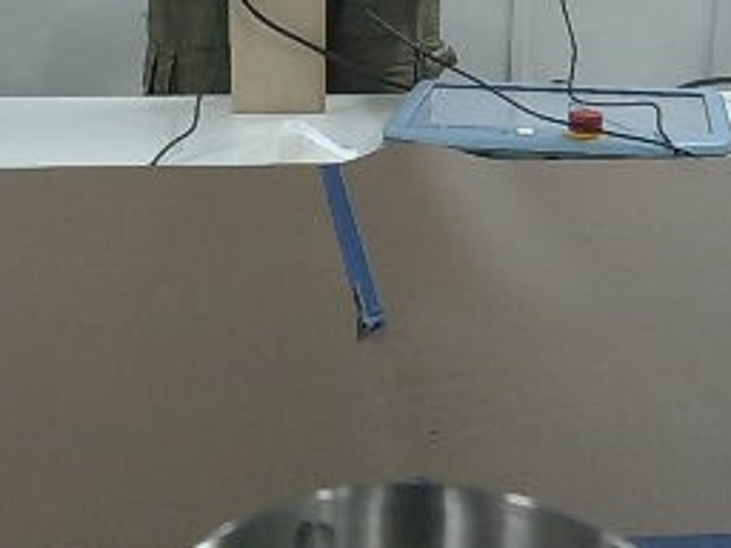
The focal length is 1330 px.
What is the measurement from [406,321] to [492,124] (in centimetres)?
67.1

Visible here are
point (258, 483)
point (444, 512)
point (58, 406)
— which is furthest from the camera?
point (58, 406)

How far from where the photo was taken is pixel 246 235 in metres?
0.605

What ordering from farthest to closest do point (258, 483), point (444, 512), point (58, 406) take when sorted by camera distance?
1. point (58, 406)
2. point (258, 483)
3. point (444, 512)

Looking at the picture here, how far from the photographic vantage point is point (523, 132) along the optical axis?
1.112m

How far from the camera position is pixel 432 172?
0.704 m

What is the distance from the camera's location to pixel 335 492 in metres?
0.136

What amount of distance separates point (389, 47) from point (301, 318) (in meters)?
1.202

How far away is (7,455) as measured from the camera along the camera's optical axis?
400 millimetres

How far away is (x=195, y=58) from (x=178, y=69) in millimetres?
31

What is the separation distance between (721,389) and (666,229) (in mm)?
182

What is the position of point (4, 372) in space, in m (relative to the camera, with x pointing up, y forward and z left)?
(-0.033, 0.457, 0.123)

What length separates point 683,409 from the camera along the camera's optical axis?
0.434 m

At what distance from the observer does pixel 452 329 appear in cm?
49.7

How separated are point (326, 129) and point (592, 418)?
86.1 cm

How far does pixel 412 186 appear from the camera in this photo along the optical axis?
26.85 inches

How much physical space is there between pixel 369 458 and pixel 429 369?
6.9cm

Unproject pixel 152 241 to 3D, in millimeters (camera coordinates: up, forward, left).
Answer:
(15, 594, 95)

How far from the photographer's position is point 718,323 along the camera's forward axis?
0.506m

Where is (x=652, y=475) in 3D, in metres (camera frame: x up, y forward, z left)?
(-0.059, 0.392, -0.084)

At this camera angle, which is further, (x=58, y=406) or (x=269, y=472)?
(x=58, y=406)
